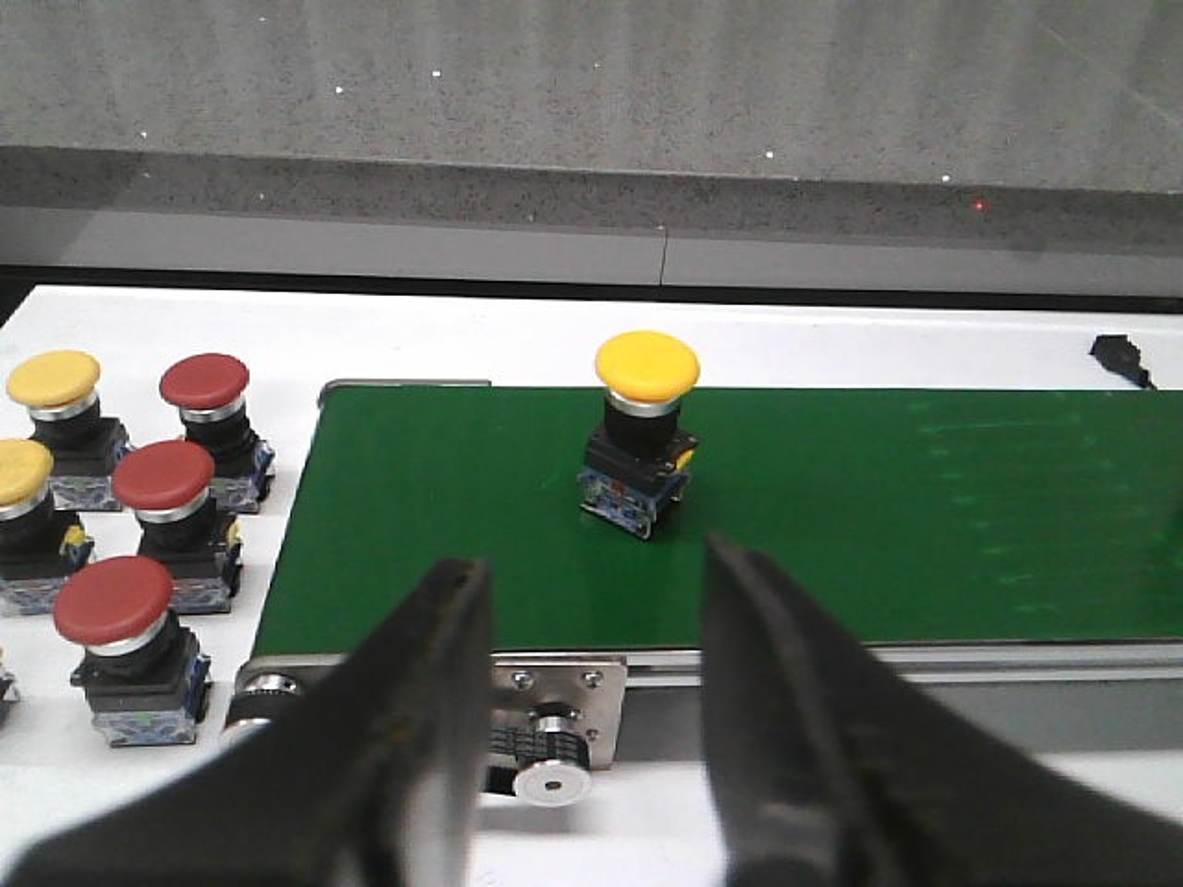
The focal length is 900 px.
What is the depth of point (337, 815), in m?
0.064
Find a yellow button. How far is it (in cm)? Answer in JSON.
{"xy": [651, 368], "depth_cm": 31.8}
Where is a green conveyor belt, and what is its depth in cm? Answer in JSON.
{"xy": [943, 516], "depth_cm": 37.4}
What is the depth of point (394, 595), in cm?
32.9
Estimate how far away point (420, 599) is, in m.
0.104
